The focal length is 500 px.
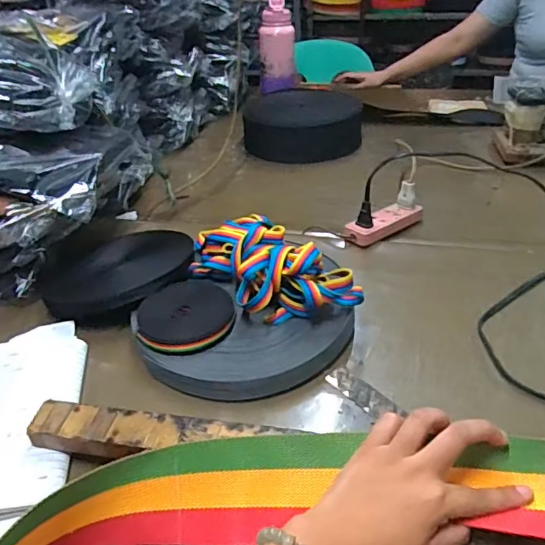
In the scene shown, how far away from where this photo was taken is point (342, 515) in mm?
321

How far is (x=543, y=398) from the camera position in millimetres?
509

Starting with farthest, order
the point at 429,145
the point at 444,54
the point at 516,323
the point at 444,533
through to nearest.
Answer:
the point at 444,54 → the point at 429,145 → the point at 516,323 → the point at 444,533

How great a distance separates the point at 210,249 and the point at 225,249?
0.105ft

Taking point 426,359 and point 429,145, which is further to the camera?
point 429,145

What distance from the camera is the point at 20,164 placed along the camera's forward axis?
0.613 meters

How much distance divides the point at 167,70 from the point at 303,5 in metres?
1.494

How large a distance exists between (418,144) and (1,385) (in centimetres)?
93.5

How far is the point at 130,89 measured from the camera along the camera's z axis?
896mm

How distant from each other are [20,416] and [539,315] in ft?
1.918

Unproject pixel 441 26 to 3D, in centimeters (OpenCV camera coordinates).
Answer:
(72.8, -106.2, 217.5)

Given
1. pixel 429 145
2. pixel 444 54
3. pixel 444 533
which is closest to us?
pixel 444 533

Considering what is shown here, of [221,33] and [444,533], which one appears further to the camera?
[221,33]

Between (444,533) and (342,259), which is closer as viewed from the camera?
(444,533)

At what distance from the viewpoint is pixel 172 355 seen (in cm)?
53.7

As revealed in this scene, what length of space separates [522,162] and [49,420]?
3.006 ft

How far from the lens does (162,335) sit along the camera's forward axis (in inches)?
21.56

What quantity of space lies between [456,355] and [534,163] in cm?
58.1

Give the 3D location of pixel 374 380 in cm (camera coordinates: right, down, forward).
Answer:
(10.7, 11.4, 53.0)

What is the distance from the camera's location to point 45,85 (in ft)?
2.092

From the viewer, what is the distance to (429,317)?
1.992 ft

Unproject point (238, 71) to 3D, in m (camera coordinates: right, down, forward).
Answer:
(-0.088, -0.512, 1.286)

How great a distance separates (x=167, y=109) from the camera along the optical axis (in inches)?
41.90
